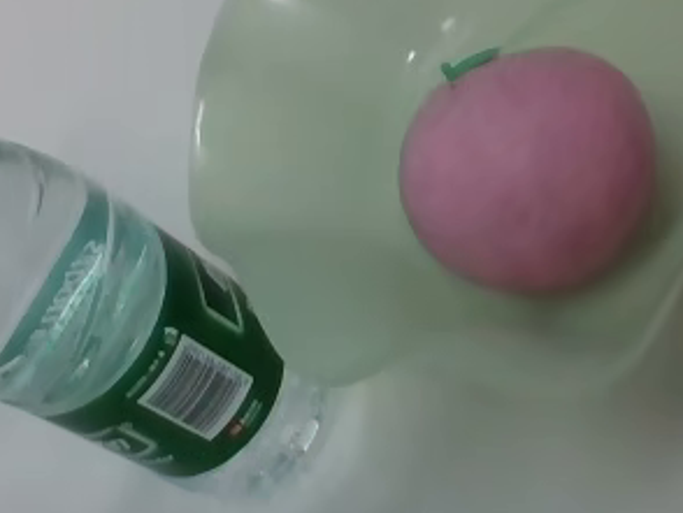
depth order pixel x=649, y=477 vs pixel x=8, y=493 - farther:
pixel x=8, y=493
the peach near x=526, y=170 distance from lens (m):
0.34
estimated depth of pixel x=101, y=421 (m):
0.36
